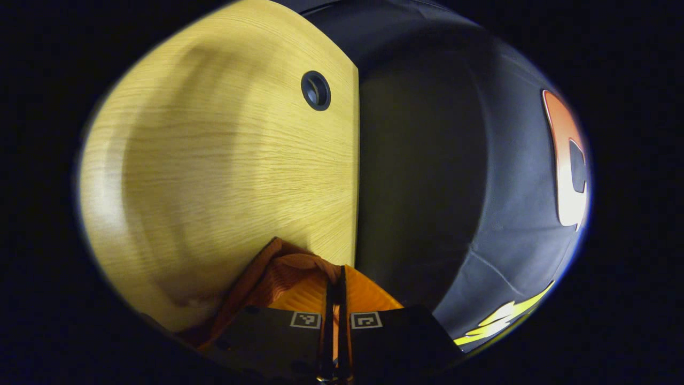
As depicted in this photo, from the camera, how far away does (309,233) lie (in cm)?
17.7

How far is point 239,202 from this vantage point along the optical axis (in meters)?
0.106

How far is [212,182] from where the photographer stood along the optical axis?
0.087 meters

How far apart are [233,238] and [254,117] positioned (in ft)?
0.335

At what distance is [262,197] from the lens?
0.402ft

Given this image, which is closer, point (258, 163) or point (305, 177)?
point (258, 163)

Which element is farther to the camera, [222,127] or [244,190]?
[244,190]

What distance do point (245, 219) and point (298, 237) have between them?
0.213ft

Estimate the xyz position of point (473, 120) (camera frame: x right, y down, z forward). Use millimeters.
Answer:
(176, -115, 151)

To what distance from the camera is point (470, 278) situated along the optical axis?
0.173 metres

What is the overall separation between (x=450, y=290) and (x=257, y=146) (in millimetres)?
321

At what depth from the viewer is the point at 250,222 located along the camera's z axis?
11.4cm

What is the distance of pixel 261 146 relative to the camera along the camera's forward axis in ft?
0.381

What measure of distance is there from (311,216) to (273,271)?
0.078m

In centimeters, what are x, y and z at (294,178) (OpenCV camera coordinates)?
(-4.2, -1.9, 15.2)

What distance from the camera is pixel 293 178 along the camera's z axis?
0.493 feet
